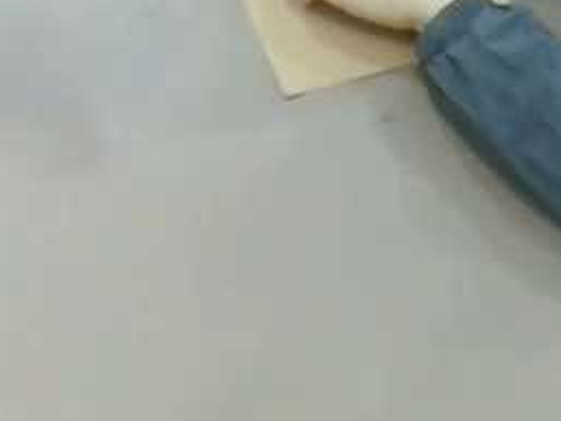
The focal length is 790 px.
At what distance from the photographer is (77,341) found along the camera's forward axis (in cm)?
50.2

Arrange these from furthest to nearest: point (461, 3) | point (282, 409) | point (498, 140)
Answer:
point (461, 3) > point (498, 140) > point (282, 409)

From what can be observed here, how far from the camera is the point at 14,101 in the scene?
620mm

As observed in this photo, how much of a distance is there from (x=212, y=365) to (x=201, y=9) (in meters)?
0.313

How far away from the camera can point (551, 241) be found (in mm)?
511

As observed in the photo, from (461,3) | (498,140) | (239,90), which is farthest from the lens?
(239,90)

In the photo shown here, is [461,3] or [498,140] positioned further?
[461,3]

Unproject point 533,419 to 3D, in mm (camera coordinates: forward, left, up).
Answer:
(447, -151, -125)

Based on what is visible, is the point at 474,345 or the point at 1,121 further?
the point at 1,121

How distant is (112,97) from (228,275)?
0.617ft

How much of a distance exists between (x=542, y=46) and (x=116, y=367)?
34.4 centimetres

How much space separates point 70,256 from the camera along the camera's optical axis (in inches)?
21.13

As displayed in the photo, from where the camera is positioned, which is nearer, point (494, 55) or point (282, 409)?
point (282, 409)

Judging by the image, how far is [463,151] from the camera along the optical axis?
55.5 centimetres

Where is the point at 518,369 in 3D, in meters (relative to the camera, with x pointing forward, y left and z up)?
(0.465, -0.145, -0.097)

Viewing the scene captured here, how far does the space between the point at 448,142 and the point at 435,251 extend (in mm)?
91

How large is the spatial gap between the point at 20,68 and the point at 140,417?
1.066 feet

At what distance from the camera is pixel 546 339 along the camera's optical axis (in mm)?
474

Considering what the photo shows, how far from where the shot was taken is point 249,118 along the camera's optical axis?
1.919 feet

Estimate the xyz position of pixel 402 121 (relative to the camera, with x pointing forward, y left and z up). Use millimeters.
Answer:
(574, -87, 66)

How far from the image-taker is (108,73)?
62.4 cm

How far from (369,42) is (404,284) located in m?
0.214

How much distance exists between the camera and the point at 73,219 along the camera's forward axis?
55.3 cm
